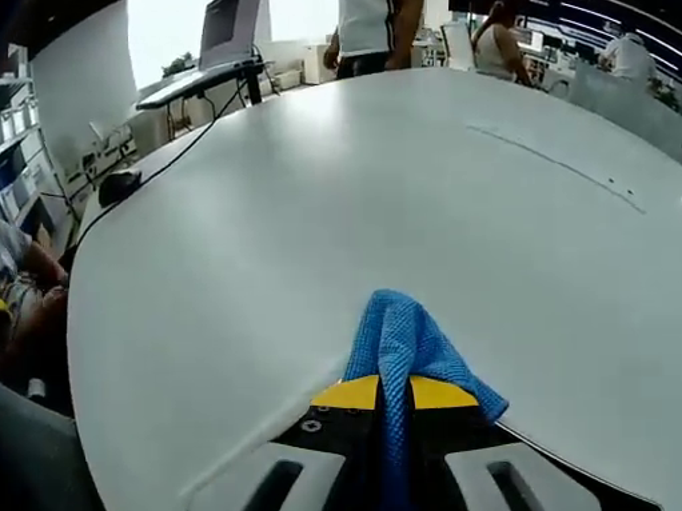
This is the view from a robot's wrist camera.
(1) Point 255,147 is how far from the camera? Answer in a sentence.
Solution: Relative to the camera, point 255,147 sits at a depth of 36.1 centimetres.
(2) Quick one: depth of point 494,124? Answer in a sentence.
Solution: Point 494,124 is at a depth of 36.2 centimetres.
(3) Could you figure out which of the cloth located at 405,368 and point 375,155 is farther away? Answer in a sentence.
Solution: Of the cloth located at 405,368 and point 375,155, the camera is farther from point 375,155.
(4) depth from camera for point 459,143
Answer in a sentence.
Solution: The range from the camera to point 459,143 is 31.1 centimetres.
(5) Of the two, point 461,146 and point 502,402, which one is farther back? Answer in a sentence.
Solution: Of point 461,146 and point 502,402, the one sitting further away is point 461,146.
(6) what depth is point 479,424 at
Answer in a sentence.
Solution: In camera coordinates, point 479,424 has a depth of 6.5 centimetres.
